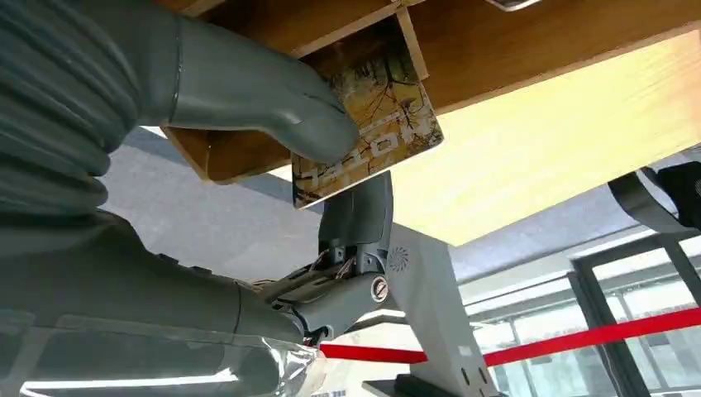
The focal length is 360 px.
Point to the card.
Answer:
(372, 136)

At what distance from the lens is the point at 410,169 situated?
39.5 cm
